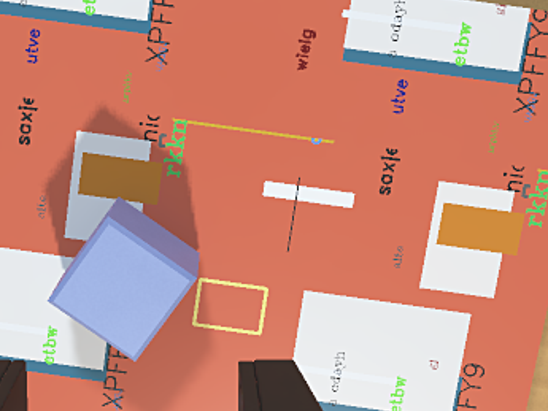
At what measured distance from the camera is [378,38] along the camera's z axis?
0.906 ft

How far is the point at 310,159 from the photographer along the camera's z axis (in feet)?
0.927

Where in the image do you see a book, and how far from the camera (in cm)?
(215, 122), 27.9 cm

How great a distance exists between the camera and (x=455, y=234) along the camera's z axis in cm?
28.9

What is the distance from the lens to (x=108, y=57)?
274mm

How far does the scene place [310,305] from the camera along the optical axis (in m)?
0.291

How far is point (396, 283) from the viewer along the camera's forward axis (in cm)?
29.1

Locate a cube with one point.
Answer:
[126, 280]
